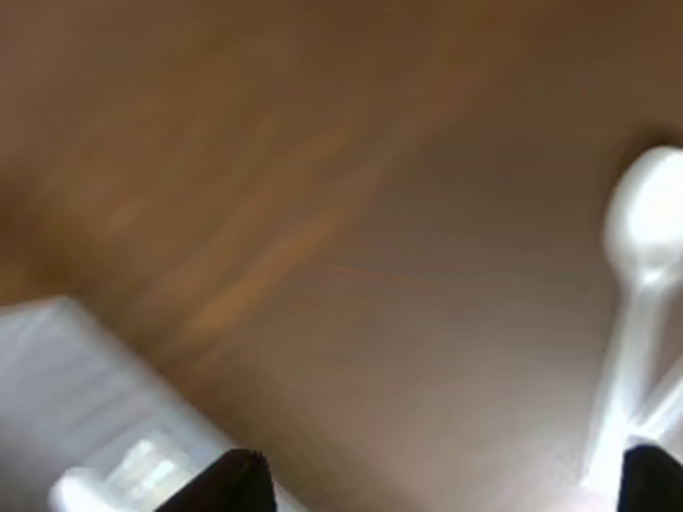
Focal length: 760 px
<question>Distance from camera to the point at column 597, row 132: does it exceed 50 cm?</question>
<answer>nope</answer>
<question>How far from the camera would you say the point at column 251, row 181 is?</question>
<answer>37.9 cm</answer>
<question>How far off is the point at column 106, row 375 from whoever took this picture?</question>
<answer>41.0 cm</answer>
